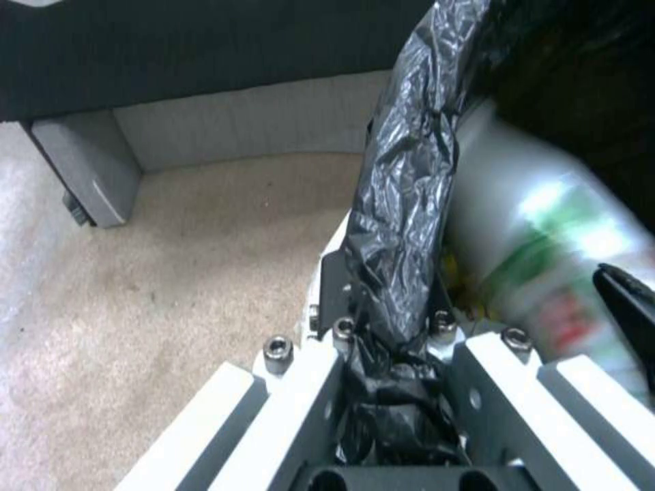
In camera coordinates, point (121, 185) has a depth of 653 millimetres.
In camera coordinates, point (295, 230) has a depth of 610 millimetres.
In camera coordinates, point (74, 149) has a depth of 538 millimetres.
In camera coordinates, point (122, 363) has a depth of 508 millimetres.
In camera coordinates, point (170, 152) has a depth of 709 millimetres.
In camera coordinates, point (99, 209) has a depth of 621 millimetres.
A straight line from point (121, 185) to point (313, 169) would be 375 millimetres long.
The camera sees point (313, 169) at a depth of 690 millimetres.
